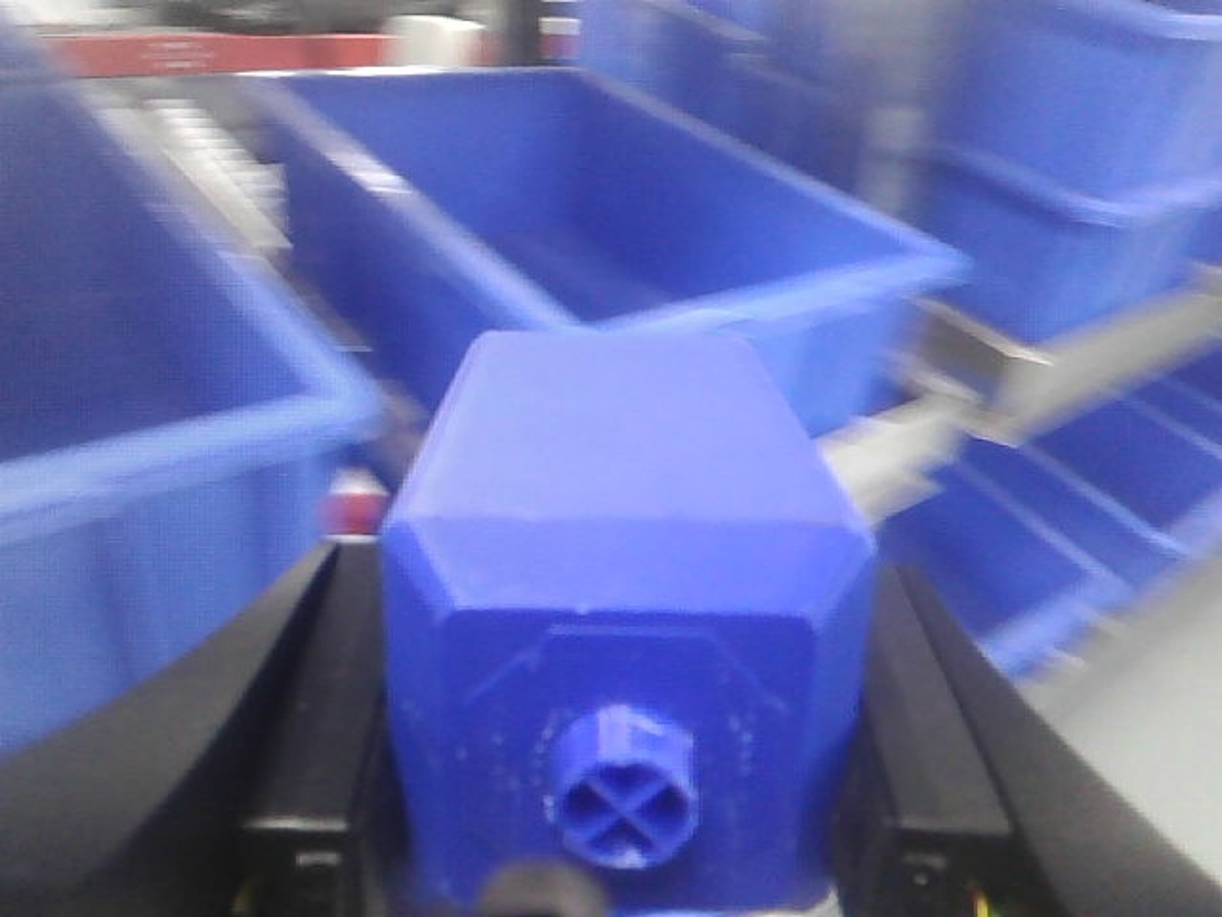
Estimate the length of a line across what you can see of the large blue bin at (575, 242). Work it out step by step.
Physical size ≈ 54.8 cm
Endpoints: (290, 223), (961, 270)
Size in pixels = √((961 − 290)² + (270 − 223)²) = 673 px
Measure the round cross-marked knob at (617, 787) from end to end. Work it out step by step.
Physical size ≈ 1.2 cm
Endpoints: (552, 787), (694, 787)
Size in pixels = 694 − 552 = 142 px
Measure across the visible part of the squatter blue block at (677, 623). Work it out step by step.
Physical size ≈ 4.3 cm
Endpoints: (388, 618), (866, 627)
Size in pixels = √((866 − 388)² + (627 − 618)²) = 478 px
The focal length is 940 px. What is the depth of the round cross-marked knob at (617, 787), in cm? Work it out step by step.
Depth = focal length × physical size ÷ size in pixels = 940 × 1.2 ÷ 142 = 7.9 cm
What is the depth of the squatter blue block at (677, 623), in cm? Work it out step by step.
Depth = focal length × physical size ÷ size in pixels = 940 × 4.3 ÷ 478 = 8.5 cm
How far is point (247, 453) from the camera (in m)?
0.40
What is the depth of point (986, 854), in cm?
7.2
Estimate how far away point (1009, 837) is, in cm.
7.1
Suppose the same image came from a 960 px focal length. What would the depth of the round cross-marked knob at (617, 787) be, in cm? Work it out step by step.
Depth = focal length × physical size ÷ size in pixels = 960 × 1.2 ÷ 142 = 8.1 cm
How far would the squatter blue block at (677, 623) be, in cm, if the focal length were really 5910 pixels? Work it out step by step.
Depth = focal length × physical size ÷ size in pixels = 5910 × 4.3 ÷ 478 = 53.2 cm
